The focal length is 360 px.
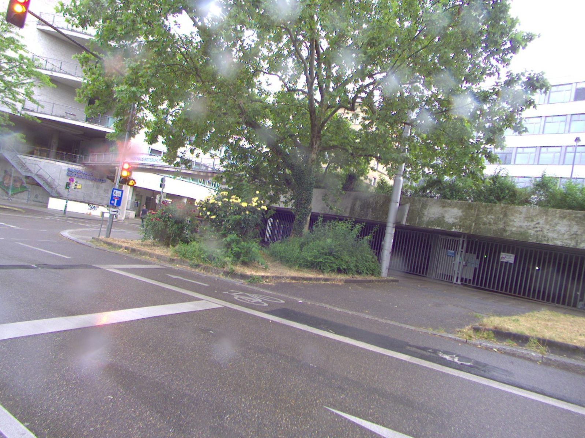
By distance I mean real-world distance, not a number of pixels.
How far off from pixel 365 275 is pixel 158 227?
7.86m

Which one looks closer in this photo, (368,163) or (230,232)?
(230,232)

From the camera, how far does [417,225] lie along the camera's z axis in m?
19.0

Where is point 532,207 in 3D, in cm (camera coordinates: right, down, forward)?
(1077, -49, 1593)

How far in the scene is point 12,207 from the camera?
30397 mm

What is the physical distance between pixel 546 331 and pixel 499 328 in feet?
4.71

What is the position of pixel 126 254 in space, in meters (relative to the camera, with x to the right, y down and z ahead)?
(-5.37, 1.12, 11.77)

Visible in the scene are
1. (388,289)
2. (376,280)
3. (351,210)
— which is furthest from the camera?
(351,210)

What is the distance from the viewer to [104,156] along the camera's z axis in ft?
118

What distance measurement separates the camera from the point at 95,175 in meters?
38.9

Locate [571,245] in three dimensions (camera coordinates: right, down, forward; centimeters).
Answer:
(1153, 108, 1465)

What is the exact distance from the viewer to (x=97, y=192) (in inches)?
1536

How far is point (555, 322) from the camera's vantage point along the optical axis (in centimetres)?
870

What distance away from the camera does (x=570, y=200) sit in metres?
15.3

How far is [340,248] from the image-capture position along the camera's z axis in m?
13.1

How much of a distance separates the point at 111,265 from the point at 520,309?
1247 centimetres

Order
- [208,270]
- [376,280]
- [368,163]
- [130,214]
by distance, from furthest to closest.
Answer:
1. [130,214]
2. [368,163]
3. [376,280]
4. [208,270]

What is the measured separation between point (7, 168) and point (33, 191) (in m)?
3.76

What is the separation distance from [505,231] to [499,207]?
117cm

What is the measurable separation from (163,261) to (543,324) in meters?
10.3

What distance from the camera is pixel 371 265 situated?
46.3ft

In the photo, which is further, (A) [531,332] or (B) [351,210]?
(B) [351,210]

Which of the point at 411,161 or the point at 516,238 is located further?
the point at 516,238
